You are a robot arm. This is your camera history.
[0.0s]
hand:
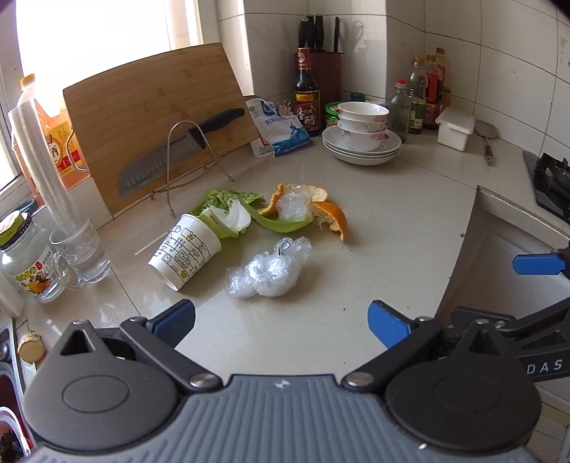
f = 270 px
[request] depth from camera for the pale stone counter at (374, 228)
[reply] 39.6cm from the camera.
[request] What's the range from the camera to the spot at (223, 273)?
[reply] Its depth is about 35.1cm.
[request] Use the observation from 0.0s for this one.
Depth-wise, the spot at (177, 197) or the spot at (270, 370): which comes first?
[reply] Looks like the spot at (270, 370).
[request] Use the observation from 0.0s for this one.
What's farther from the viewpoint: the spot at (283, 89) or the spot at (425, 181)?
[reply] The spot at (283, 89) is deeper.
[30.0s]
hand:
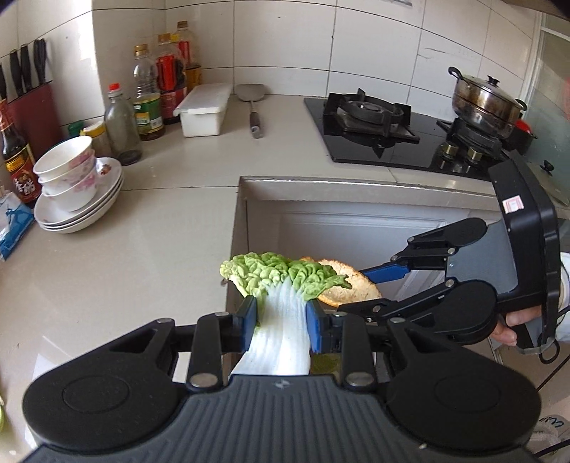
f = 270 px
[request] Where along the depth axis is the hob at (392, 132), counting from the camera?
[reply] Approximately 62.2cm.
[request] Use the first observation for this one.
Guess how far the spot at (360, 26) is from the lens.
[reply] The depth is 52.7cm.
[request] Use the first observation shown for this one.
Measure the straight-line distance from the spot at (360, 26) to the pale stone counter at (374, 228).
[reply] approx 58.0cm
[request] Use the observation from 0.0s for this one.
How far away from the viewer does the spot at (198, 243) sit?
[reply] The depth is 32.2cm.
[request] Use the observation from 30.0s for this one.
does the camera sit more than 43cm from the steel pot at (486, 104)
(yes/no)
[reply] Yes
